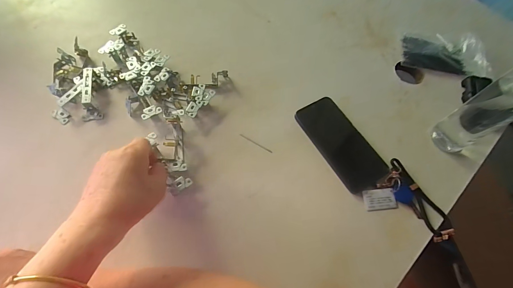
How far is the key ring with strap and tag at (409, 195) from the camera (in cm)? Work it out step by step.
Endpoints: (390, 160), (454, 235)
Actual size ≈ 14.6 cm
Size in pixels = √((454 - 390)² + (235 - 160)²) = 99 px
Focal length ≈ 260 px
Depth = focal length · actual size / size in pixels = 260 · 14.6 / 99 = 38.3 cm
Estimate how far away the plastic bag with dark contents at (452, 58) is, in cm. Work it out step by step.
Endpoints: (402, 61), (491, 67)
Actual size ≈ 18.0 cm
Size in pixels = √((491 - 402)² + (67 - 61)²) = 89 px
Depth = focal length · actual size / size in pixels = 260 · 18.0 / 89 = 52.6 cm
